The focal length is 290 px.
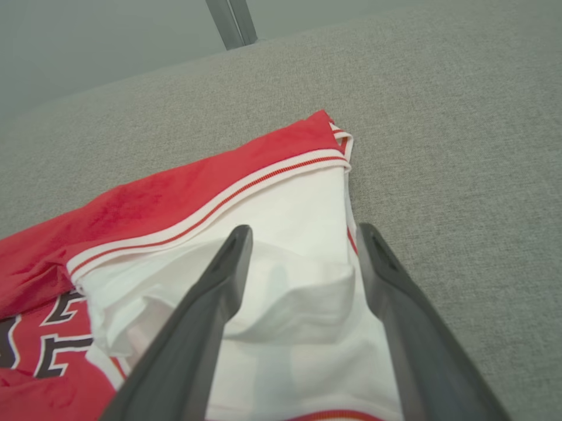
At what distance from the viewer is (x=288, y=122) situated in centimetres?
22.3

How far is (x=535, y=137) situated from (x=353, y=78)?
0.132 metres

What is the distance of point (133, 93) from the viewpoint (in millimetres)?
323

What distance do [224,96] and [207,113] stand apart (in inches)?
0.95

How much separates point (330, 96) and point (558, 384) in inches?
8.44

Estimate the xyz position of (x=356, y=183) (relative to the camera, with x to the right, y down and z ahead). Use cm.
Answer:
(4.6, -1.6, 17.5)

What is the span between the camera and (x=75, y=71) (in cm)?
62.1

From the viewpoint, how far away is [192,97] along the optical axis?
0.934 feet

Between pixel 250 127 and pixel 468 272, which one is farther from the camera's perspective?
pixel 250 127

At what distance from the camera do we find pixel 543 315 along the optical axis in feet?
0.394

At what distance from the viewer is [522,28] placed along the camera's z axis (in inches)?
8.79

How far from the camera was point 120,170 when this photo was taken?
0.811 feet

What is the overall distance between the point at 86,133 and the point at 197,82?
0.412ft

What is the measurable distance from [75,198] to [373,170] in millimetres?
235

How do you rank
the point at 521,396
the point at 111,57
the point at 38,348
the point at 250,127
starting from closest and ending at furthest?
the point at 521,396, the point at 38,348, the point at 250,127, the point at 111,57

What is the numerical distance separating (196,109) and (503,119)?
9.62 inches

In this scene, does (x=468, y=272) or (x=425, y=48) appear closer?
(x=468, y=272)

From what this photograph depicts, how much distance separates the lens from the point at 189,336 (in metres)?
0.067

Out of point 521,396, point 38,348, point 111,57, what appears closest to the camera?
point 521,396

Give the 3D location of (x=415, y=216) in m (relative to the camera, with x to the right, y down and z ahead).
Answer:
(0.074, 0.003, 0.156)

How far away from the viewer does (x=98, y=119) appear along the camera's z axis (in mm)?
309

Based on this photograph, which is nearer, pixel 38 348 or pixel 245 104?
pixel 38 348

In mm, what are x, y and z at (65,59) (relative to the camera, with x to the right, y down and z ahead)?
(-450, -317, 601)
